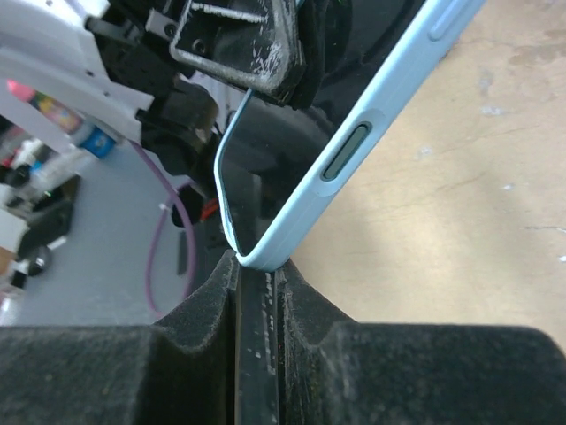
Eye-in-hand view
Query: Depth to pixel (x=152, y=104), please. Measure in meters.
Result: 0.385
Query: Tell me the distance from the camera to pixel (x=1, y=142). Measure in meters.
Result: 1.377
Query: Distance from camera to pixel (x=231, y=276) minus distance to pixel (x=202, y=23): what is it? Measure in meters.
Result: -0.057
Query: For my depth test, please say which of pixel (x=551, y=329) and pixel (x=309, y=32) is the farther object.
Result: pixel (x=551, y=329)
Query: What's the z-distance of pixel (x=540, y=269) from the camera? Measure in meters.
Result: 0.280
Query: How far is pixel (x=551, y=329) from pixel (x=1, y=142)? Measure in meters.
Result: 1.702
